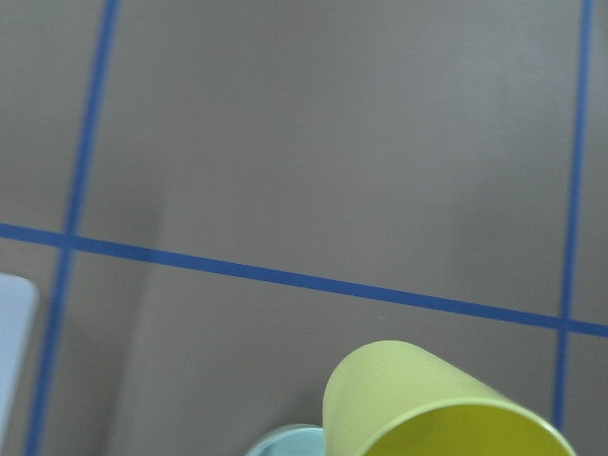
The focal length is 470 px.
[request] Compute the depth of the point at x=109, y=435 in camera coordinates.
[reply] 32.8 cm
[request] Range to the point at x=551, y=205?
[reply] 40.5 cm
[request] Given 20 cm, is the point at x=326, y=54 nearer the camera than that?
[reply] no
